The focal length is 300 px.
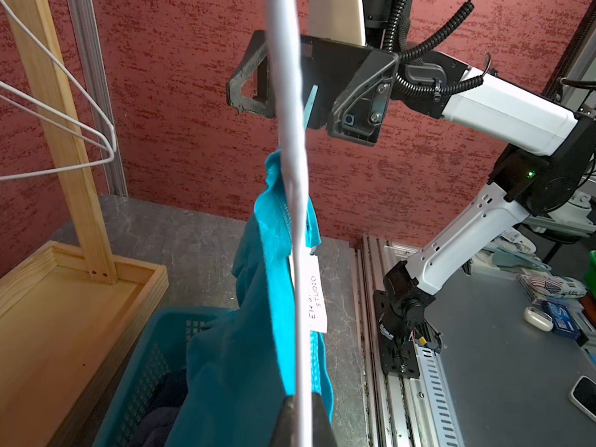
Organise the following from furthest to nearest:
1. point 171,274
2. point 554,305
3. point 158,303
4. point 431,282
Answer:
point 554,305, point 171,274, point 158,303, point 431,282

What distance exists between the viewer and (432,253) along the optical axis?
20.58 inches

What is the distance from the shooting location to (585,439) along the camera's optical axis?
0.508 meters

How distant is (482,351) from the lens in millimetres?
629

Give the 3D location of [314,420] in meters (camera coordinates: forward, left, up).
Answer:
(0.077, -0.004, -0.049)

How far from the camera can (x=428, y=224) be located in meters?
0.856

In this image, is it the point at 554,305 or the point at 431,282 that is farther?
the point at 554,305

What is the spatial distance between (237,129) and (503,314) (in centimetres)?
79.4

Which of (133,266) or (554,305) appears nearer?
(133,266)

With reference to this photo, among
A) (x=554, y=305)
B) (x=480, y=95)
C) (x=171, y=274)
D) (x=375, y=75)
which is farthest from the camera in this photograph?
(x=554, y=305)

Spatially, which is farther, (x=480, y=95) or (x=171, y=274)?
(x=171, y=274)

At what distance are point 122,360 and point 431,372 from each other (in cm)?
55.9

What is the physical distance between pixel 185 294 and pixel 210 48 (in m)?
0.506

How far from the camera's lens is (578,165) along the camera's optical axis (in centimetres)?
38.8

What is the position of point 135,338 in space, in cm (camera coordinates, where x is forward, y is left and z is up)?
(51.8, 28.3, -18.9)

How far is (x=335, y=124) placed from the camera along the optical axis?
21.5 centimetres

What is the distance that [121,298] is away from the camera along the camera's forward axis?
577mm

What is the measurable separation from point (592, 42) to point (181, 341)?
0.906 metres

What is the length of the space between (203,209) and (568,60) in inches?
36.39

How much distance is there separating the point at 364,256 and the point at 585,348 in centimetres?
54.8

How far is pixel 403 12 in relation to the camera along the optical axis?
31.1cm

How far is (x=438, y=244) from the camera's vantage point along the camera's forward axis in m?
0.522

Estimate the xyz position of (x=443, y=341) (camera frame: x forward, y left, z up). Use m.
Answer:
(0.632, -0.313, -0.240)
